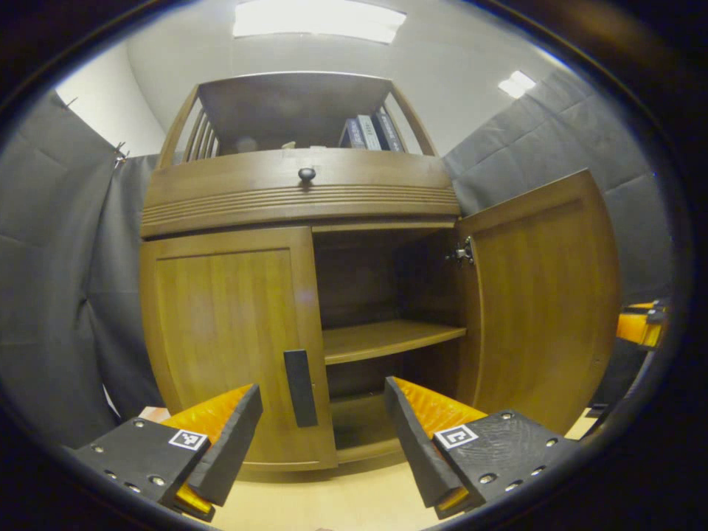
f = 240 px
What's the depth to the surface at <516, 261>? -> The camera is 30.1 centimeters from the surface at <516, 261>.
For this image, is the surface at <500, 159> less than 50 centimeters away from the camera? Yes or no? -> No
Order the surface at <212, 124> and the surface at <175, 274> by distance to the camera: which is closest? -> The surface at <175, 274> is in front.
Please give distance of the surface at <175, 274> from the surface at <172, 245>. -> 5.3 centimeters or so.
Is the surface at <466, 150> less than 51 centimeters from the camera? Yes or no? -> No
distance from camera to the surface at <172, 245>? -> Its depth is about 28.5 centimeters.
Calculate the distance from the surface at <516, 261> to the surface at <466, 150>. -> Close to 116.1 centimeters.
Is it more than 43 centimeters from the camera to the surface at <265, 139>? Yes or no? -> Yes
